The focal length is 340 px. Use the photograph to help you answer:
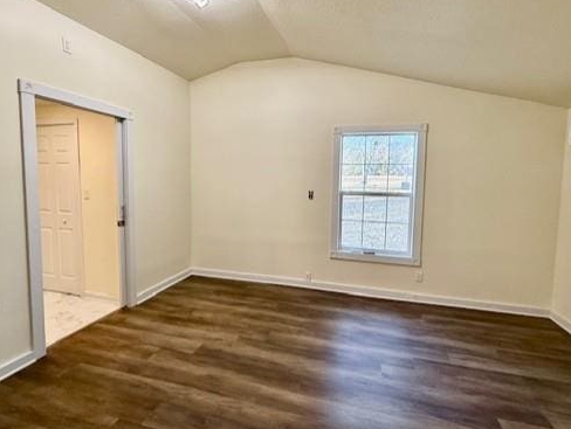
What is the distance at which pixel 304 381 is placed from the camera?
2.32 metres

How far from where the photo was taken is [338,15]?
2.42 metres

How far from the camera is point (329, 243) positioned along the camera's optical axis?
13.1 feet

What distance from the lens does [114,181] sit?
11.1 feet

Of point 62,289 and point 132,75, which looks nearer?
point 132,75

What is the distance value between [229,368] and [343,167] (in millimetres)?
2424

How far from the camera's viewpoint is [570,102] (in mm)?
3034

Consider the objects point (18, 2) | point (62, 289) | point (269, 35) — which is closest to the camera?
point (18, 2)

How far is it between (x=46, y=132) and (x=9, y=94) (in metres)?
1.65

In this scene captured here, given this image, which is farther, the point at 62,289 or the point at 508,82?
the point at 62,289

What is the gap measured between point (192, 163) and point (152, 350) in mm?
2446

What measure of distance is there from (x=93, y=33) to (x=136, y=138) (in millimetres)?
997

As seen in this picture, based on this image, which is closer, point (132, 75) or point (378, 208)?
point (132, 75)

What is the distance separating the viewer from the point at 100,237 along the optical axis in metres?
3.61

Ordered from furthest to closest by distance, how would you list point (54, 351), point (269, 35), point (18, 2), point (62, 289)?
point (62, 289)
point (269, 35)
point (54, 351)
point (18, 2)

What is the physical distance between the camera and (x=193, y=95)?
13.9ft

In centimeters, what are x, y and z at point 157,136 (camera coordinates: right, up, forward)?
(-144, 89, 370)

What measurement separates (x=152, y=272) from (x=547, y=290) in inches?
162

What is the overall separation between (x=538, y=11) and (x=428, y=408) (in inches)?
92.2

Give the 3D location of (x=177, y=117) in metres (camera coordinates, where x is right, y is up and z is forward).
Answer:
(-1.33, 1.20, 4.03)

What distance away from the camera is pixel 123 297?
3449 millimetres

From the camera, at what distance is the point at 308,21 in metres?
2.66

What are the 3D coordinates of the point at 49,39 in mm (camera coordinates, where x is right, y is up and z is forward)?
(-1748, 1302, 2385)
